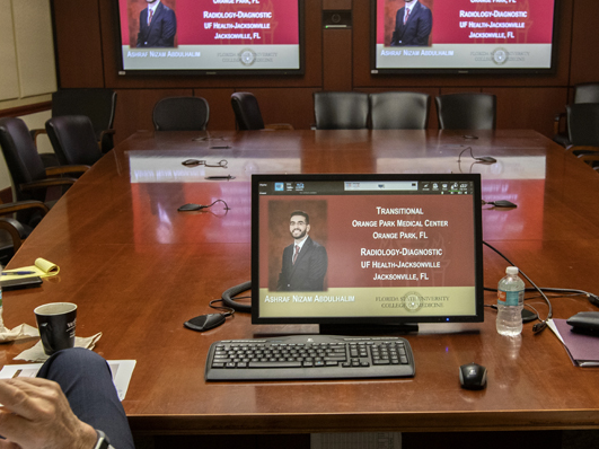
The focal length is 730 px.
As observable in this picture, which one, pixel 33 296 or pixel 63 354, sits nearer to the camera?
pixel 63 354

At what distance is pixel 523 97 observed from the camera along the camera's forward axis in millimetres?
7853

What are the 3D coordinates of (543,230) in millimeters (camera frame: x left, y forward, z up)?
(-867, 2568, -22)

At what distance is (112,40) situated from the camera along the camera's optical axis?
7.96 meters

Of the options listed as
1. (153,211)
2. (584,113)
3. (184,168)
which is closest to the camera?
(153,211)

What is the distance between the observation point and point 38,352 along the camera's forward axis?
5.31 ft

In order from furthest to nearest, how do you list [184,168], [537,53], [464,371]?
1. [537,53]
2. [184,168]
3. [464,371]

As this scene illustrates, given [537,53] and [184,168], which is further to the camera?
[537,53]

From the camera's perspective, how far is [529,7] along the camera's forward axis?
7.58 m

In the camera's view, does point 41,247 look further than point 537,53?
No

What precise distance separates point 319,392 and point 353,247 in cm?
37

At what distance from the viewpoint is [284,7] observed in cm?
774

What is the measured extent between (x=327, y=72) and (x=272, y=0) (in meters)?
0.92

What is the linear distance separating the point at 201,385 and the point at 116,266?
873mm

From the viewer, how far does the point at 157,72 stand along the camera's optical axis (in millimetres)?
7929

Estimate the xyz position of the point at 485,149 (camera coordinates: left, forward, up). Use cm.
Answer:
(-122, 477, 49)

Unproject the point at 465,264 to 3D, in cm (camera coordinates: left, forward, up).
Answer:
(-38, 166, -9)

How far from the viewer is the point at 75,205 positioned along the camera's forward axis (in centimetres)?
311

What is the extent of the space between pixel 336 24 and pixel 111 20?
236 cm

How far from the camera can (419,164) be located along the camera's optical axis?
4.09 meters

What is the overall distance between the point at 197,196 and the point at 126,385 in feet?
6.06

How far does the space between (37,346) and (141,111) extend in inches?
264

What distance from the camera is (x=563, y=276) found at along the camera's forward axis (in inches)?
80.5
